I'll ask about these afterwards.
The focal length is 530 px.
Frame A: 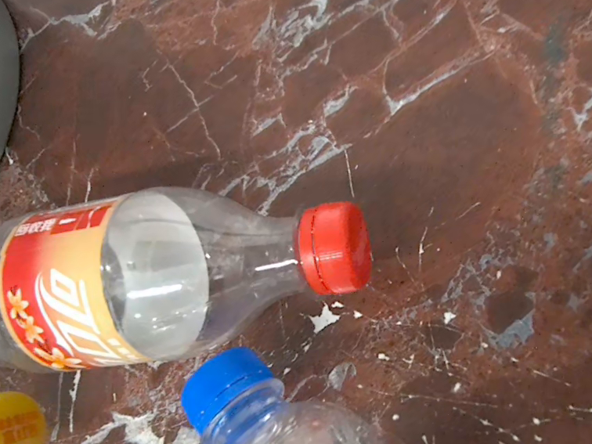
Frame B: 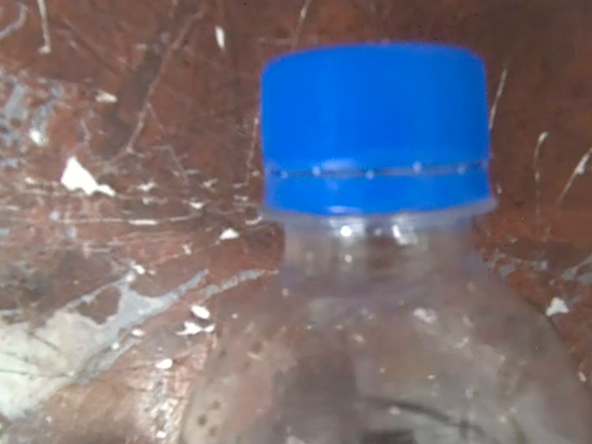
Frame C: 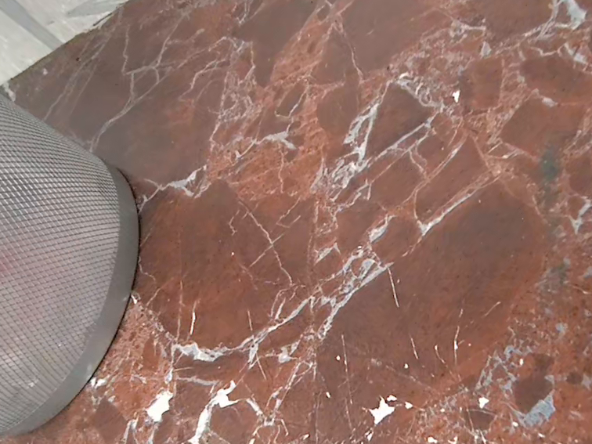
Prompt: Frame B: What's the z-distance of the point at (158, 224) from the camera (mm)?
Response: roughly 110 mm

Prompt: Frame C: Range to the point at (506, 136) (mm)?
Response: roughly 265 mm

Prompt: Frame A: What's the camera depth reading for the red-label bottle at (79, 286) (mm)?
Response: roughly 195 mm

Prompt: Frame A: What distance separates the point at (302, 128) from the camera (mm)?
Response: roughly 249 mm

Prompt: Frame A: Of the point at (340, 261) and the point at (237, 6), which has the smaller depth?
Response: the point at (340, 261)

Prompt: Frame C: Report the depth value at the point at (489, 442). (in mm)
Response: roughly 216 mm

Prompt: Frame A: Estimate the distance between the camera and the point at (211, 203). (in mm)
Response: roughly 200 mm

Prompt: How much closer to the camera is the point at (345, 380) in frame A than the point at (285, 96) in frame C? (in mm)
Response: 171 mm

